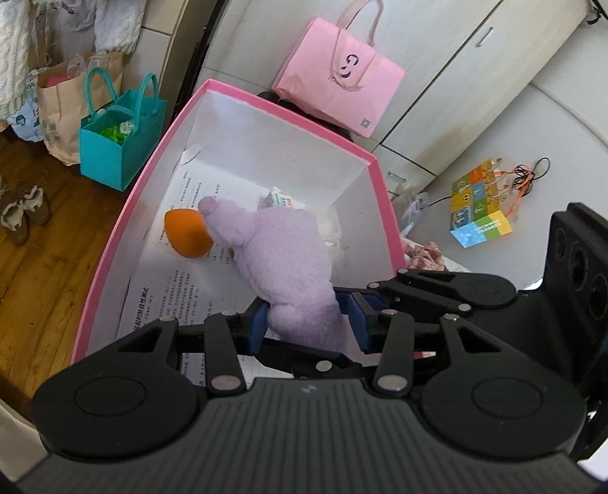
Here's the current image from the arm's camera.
<question>Work out whether the point at (423,38) or the point at (393,262) is the more distant one.</question>
<answer>point at (423,38)</answer>
<question>Based on this photo, what's the distance between the point at (448,289) and the point at (393,262) (cm)? Leave out the unit.</question>
<answer>7.7</answer>
<question>What's the depth to the point at (132,199) (cm)? Leave out the unit.</question>
<answer>13.5</answer>
<question>If you measured from the camera, how much farther would the point at (540,219) be than the point at (448,289) (cm)? Leave out the unit.</question>
<answer>49.7</answer>
